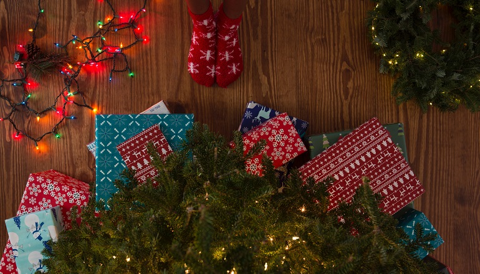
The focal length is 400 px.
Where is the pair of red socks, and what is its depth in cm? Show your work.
Location: (215, 48)
Opposite edges: (211, 3), (219, 85)
Apparent size = sqrt((219 - 211)^2 + (85 - 3)^2) = 82 px
Physical size: about 25.4 cm
Distance = focal length * physical size / apparent size = 400 * 25.4 / 82 = 123.9 cm
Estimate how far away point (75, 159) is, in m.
1.315
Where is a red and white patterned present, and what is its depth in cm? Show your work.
Location: (368, 164)
Opposite edges: (316, 156), (422, 186)
Apparent size = sqrt((422 - 316)^2 + (186 - 156)^2) = 110 px
Physical size: about 31.7 cm
Distance = focal length * physical size / apparent size = 400 * 31.7 / 110 = 115.3 cm
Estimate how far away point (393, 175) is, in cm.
115.9
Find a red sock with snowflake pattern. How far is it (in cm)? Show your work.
Location: (227, 49)
Opposite edges: (222, 4), (226, 86)
Apparent size = sqrt((226 - 222)^2 + (86 - 4)^2) = 82 px
Physical size: about 25.5 cm
Distance = focal length * physical size / apparent size = 400 * 25.5 / 82 = 124.4 cm
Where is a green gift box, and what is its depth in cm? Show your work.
Location: (335, 136)
Opposite edges: (308, 142), (404, 136)
Apparent size = sqrt((404 - 308)^2 + (142 - 136)^2) = 96 px
Physical size: about 28.6 cm
Distance = focal length * physical size / apparent size = 400 * 28.6 / 96 = 119.2 cm
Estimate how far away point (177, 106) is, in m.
1.310
